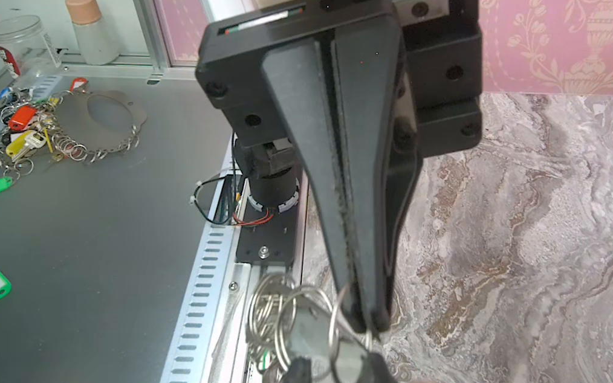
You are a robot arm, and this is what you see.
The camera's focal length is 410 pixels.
the spot at (219, 169) vs the spot at (8, 341) nearer = spot at (8, 341)
closer: the spot at (206, 260) or the spot at (467, 168) = spot at (206, 260)
straight-line distance the spot at (467, 168) to the spot at (206, 260) (millimetres) = 386
